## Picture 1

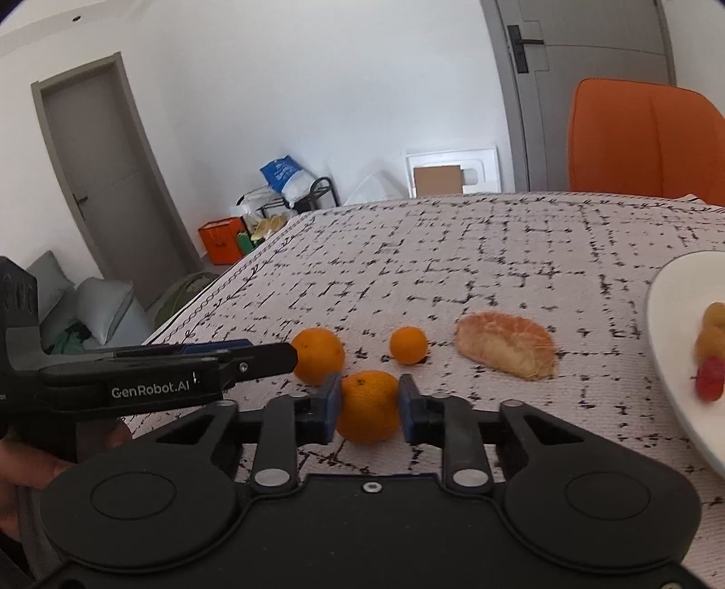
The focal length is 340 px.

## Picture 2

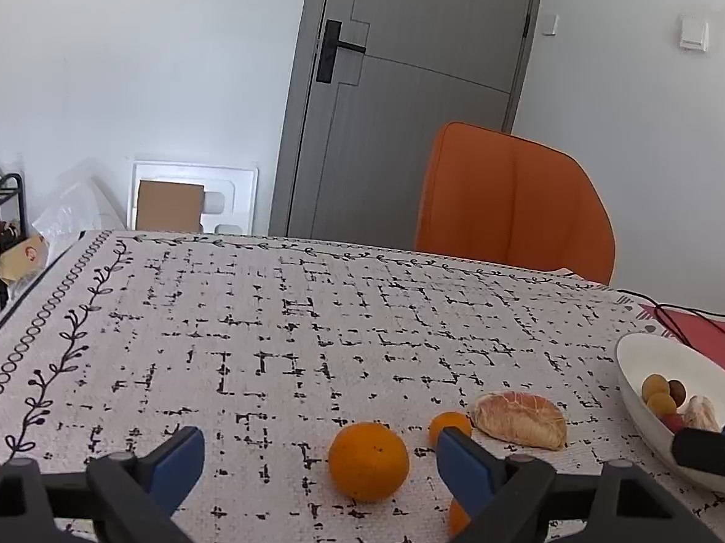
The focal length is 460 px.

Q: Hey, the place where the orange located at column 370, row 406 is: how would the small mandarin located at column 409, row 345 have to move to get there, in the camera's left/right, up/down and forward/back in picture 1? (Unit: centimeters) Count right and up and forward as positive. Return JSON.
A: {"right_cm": -2.4, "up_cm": -1.2, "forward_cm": -8.4}
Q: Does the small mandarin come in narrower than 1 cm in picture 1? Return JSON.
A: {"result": false}
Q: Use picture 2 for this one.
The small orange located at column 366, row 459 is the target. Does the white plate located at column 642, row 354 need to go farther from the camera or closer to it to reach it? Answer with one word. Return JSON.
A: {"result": "closer"}
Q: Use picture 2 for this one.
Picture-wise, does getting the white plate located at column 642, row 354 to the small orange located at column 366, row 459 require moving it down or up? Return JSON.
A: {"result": "down"}
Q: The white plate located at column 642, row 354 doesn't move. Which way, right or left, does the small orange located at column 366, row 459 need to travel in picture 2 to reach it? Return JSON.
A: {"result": "right"}
